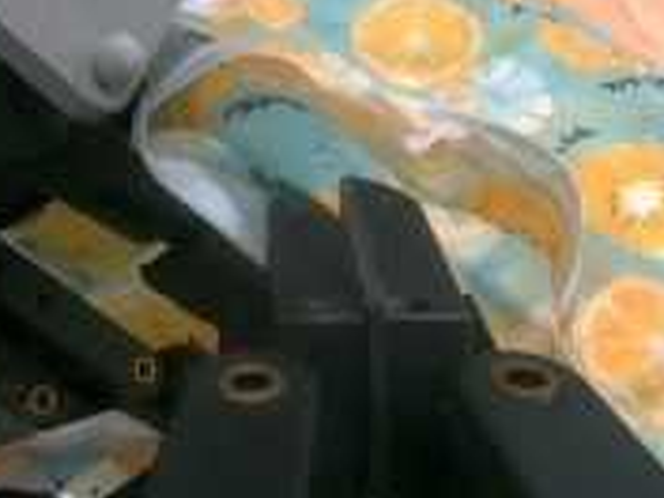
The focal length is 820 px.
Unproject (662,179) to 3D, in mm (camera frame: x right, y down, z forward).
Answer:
(109, -24, 281)

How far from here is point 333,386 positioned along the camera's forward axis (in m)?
0.085

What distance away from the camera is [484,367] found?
3.11 inches

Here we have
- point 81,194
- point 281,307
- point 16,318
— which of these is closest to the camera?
point 281,307

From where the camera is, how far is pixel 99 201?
0.170m

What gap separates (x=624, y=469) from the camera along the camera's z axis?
65mm

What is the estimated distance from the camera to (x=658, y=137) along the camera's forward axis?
290 millimetres

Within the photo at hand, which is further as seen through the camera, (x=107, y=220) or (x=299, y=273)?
(x=107, y=220)

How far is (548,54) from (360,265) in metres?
0.246

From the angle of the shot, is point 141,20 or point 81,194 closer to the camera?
point 141,20

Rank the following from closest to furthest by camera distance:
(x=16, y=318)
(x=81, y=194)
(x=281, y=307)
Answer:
(x=281, y=307), (x=16, y=318), (x=81, y=194)

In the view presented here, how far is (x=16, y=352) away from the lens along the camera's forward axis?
141 millimetres

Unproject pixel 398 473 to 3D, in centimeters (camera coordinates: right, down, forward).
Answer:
(0.7, 2.3, 8.7)

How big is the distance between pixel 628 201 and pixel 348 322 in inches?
8.46

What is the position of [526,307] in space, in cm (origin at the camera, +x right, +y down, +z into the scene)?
(5.1, 1.5, 22.5)

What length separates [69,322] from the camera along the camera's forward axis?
14.5 centimetres

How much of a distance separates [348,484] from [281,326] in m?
0.018

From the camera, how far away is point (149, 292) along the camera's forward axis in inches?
9.17

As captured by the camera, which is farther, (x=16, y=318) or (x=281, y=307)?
(x=16, y=318)

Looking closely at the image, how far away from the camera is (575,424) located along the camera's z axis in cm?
7.1

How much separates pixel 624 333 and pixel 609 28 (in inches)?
7.01

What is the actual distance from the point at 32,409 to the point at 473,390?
0.094m
